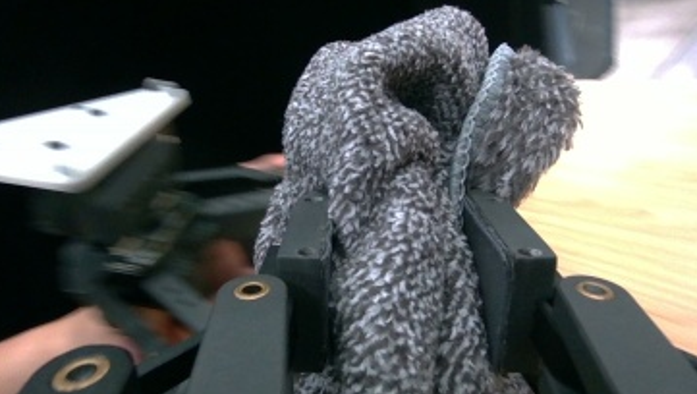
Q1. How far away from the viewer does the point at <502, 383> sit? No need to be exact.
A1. 0.08 m

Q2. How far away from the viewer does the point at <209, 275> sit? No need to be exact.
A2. 0.23 m

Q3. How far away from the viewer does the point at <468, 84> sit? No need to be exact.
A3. 0.10 m

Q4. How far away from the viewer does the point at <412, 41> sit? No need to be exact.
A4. 0.09 m

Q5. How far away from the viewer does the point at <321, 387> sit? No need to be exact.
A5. 0.08 m

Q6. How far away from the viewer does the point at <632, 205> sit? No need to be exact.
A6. 0.33 m

